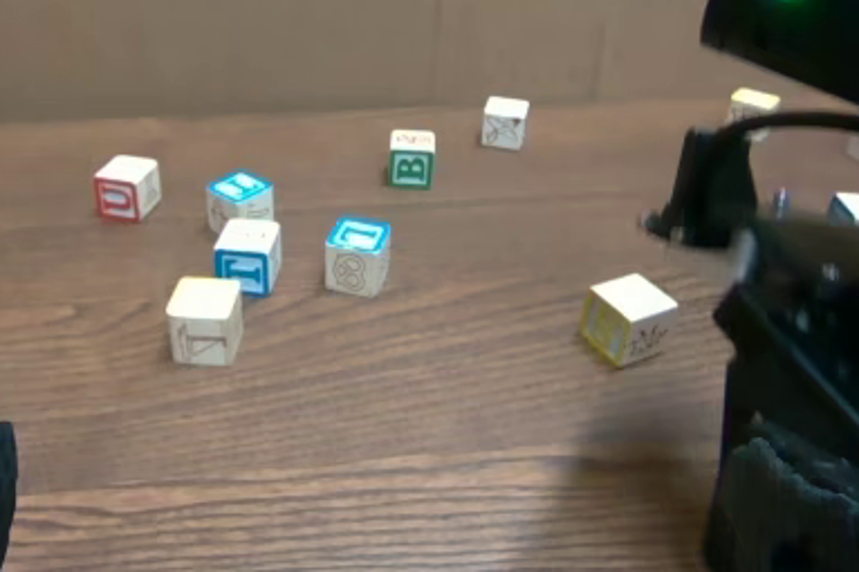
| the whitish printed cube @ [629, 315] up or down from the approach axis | down |
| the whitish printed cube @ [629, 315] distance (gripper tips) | 282 mm |
